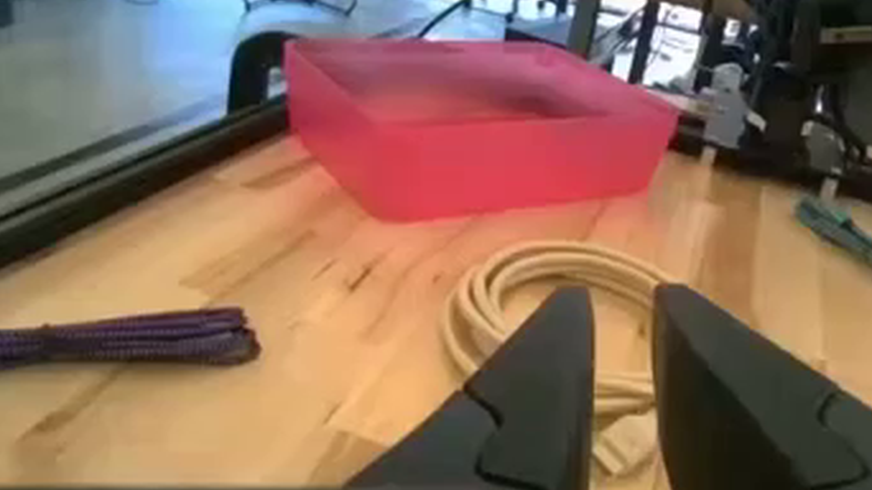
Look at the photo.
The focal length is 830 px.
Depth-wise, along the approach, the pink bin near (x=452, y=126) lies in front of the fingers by 14.9 inches.
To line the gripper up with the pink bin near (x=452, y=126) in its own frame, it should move 2.8 inches to the left and 3.1 inches down.
